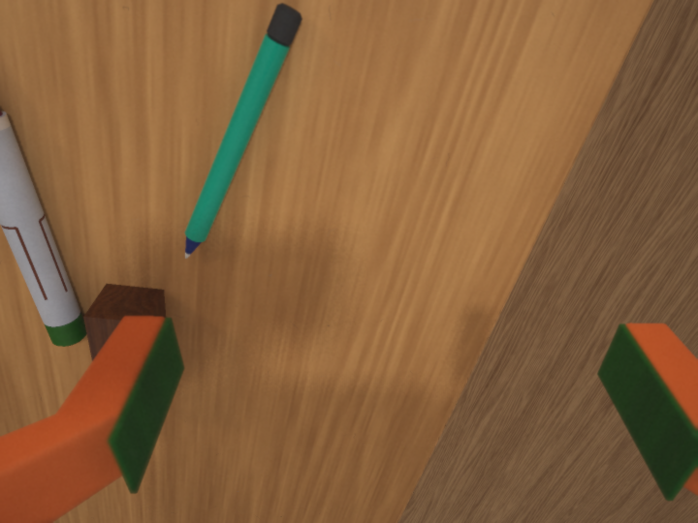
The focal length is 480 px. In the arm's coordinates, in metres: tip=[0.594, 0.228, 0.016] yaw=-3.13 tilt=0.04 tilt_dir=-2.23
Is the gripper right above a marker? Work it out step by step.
Marker: at (35, 245)
Spot straight below the gripper: (370, 176)
Gap right in the image ≈ -0.124 m
Gap up in the image ≈ -0.023 m
Image right, in the arm's axes = (cos(yaw), sin(yaw)) = (cos(-3.13), sin(-3.13)) = (-1.000, -0.012)
Image up, in the arm's axes = (-sin(yaw), cos(yaw)) = (0.012, -1.000)
Move = gap right · image right + gap up · image up = -0.124 · (-1.000, -0.012) + (-0.023) · (0.012, -1.000) = (0.124, 0.024) m
Goal = tip + move = (0.594, 0.228) + (0.124, 0.024) = (0.718, 0.252) m
Distance to move = √(0.124² + 0.024²) = 0.126 m
Lined up (within 0.02 m)? 0.126 ≥ 0.02, so no
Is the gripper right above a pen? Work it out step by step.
Pen: at (242, 122)
Spot straight below the gripper: (370, 176)
Gap right in the image ≈ -0.043 m
Gap up in the image ≈ 0.023 m
Image right, in the arm's axes = (cos(yaw), sin(yaw)) = (cos(-3.13), sin(-3.13)) = (-1.000, -0.012)
Image up, in the arm's axes = (-sin(yaw), cos(yaw)) = (0.012, -1.000)
Move = gap right · image right + gap up · image up = -0.043 · (-1.000, -0.012) + 0.023 · (0.012, -1.000) = (0.043, -0.022) m
Goal = tip + move = (0.594, 0.228) + (0.043, -0.022) = (0.637, 0.206) m
Distance to move = √(0.043² + (-0.022)²) = 0.048 m
Lined up (within 0.02 m)? 0.048 ≥ 0.02, so no
